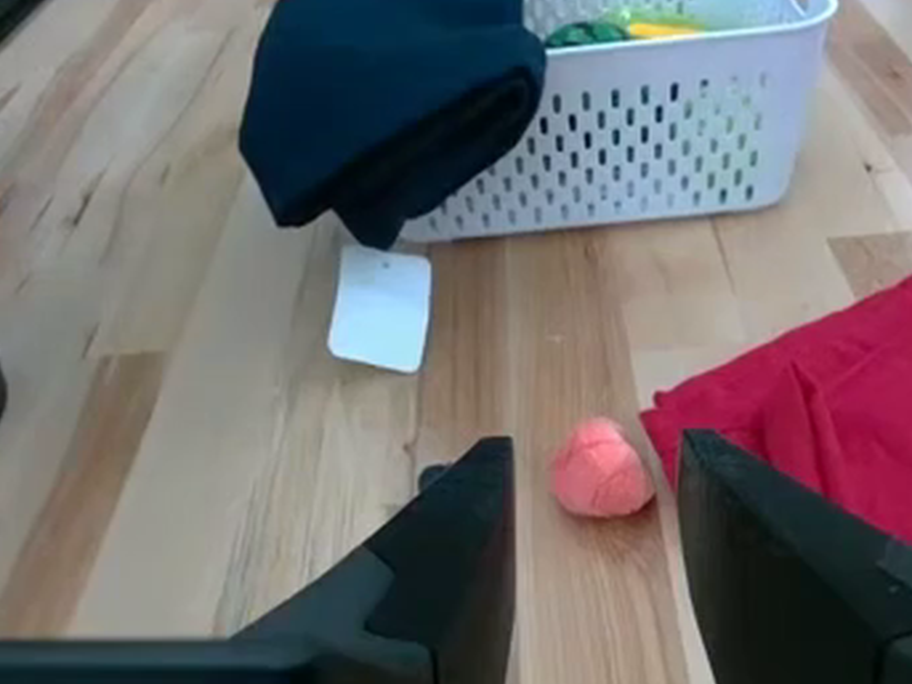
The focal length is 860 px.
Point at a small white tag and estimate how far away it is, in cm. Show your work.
Location: (381, 315)
Edge pixels: (336, 301), (428, 316)
Apparent size = √((428 − 336)² + (316 − 301)²) = 93 px
True size ≈ 3.5 cm
Distance from the camera = focal length × true size / apparent size = 860 × 3.5 / 93 = 32.4 cm
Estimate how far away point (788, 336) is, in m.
0.307
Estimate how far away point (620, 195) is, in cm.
35.9
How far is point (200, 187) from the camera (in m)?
0.435
